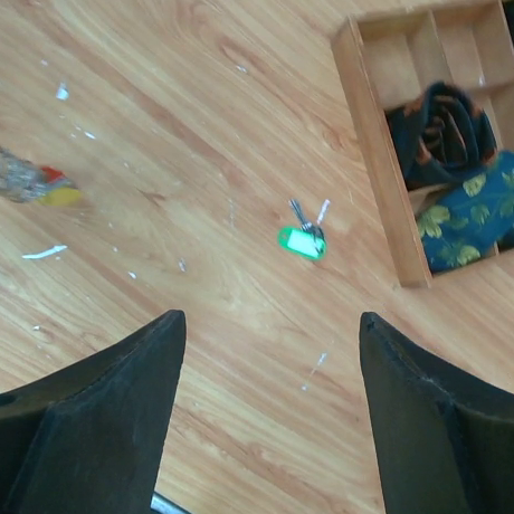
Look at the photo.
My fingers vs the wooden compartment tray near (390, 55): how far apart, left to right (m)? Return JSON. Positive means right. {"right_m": 0.112}
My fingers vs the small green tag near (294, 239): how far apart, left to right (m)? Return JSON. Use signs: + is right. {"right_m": 0.011}
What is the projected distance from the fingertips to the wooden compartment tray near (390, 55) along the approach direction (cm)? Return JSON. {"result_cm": 37.9}
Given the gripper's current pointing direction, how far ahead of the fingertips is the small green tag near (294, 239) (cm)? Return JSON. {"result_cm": 20.6}
